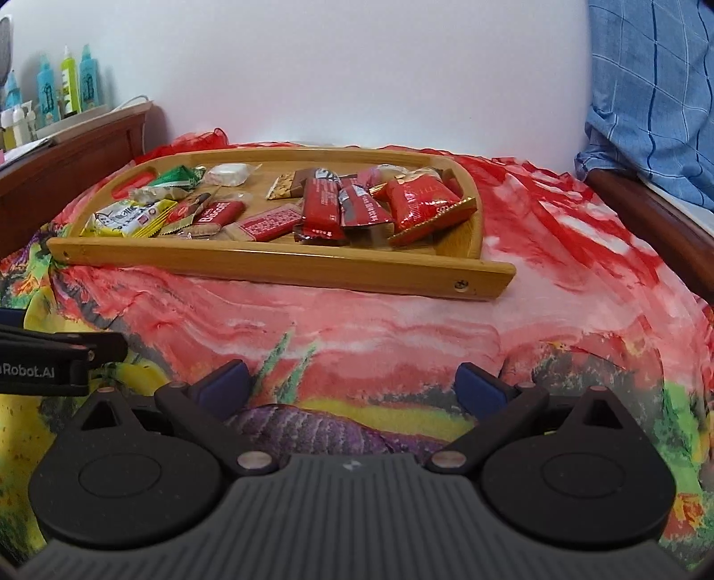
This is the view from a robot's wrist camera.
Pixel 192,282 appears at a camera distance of 201 mm.
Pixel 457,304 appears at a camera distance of 189 mm.
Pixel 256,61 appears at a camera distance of 543 mm.
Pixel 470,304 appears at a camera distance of 190 mm.
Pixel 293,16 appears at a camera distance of 482 mm.
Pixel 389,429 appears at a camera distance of 134 mm.
